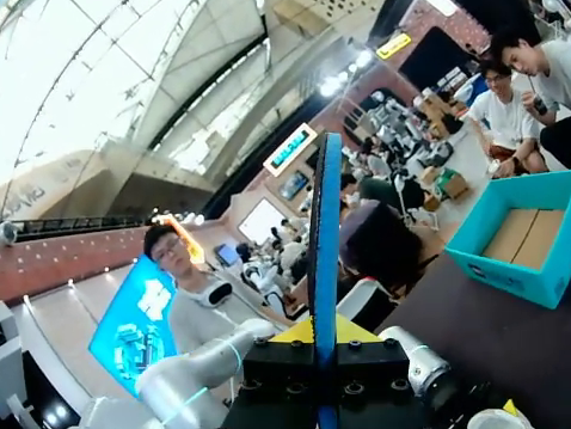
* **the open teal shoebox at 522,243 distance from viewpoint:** 0.47 meters
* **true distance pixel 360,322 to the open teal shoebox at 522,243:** 1.07 meters
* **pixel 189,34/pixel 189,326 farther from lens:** pixel 189,34
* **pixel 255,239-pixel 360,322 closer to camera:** pixel 360,322
